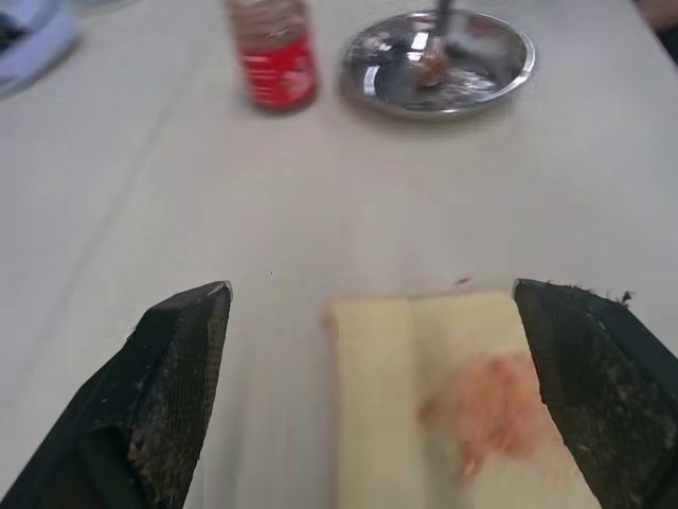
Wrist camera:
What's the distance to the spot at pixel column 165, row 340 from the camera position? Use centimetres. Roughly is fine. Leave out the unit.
7
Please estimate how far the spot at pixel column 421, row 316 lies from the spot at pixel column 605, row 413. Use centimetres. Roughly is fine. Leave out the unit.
13
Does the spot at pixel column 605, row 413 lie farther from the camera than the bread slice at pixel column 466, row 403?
no
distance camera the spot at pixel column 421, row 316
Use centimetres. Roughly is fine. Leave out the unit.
20
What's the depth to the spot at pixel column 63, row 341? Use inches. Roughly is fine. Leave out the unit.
9
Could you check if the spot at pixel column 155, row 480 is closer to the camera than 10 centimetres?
yes
